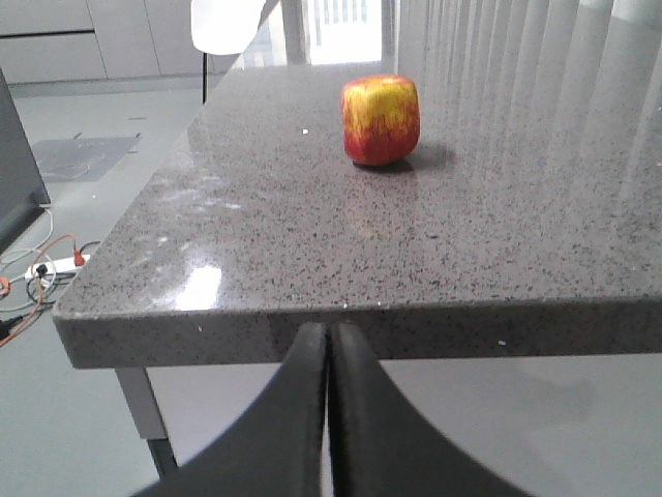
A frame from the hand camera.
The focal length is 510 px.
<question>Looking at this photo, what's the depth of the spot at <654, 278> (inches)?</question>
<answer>10.8 in.</answer>
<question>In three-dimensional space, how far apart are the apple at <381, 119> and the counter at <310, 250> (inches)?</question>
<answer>That's roughly 5.2 in.</answer>
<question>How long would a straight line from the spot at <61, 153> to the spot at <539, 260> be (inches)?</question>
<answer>It's about 122.0 in.</answer>
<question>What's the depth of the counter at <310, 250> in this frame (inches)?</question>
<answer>Roughly 12.5 in from the viewpoint.</answer>
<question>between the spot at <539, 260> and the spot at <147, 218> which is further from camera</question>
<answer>The more distant is the spot at <147, 218>.</answer>
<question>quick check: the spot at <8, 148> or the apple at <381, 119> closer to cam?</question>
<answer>Pretty sure it's the apple at <381, 119>.</answer>
